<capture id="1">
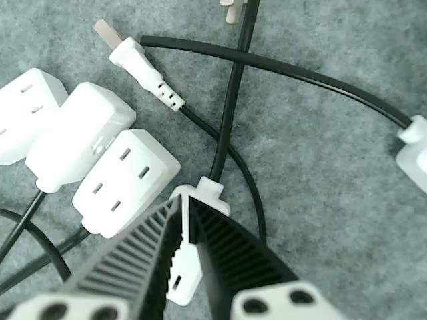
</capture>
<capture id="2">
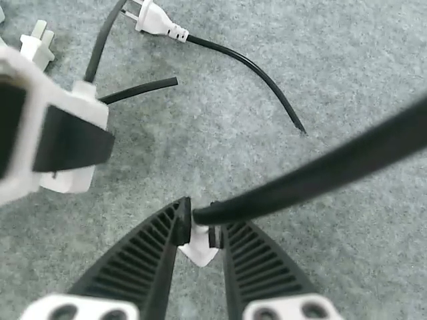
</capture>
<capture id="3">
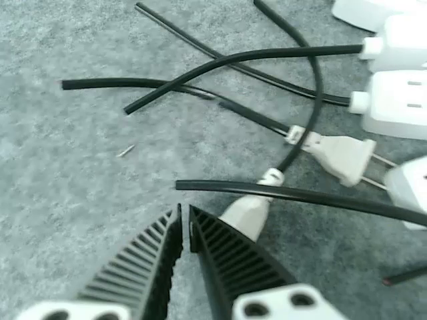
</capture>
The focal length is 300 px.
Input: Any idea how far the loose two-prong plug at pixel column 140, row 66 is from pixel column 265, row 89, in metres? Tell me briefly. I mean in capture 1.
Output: About 0.051 m apart.
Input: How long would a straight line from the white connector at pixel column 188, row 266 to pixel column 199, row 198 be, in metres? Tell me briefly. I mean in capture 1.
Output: I get 0.029 m.
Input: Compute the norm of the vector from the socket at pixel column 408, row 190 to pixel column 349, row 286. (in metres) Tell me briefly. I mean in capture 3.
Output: I get 0.046 m.
